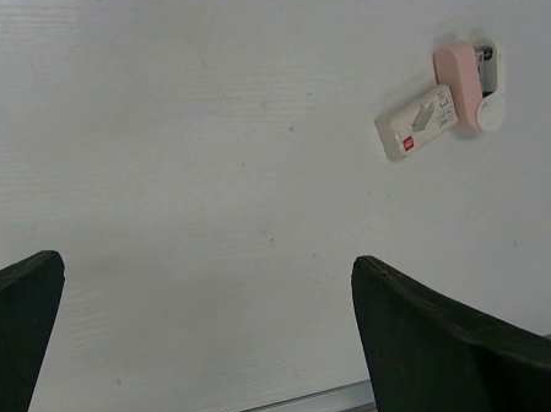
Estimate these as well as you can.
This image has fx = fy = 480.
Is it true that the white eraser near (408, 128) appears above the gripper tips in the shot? yes
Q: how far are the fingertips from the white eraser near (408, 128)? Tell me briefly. roughly 22.8 centimeters
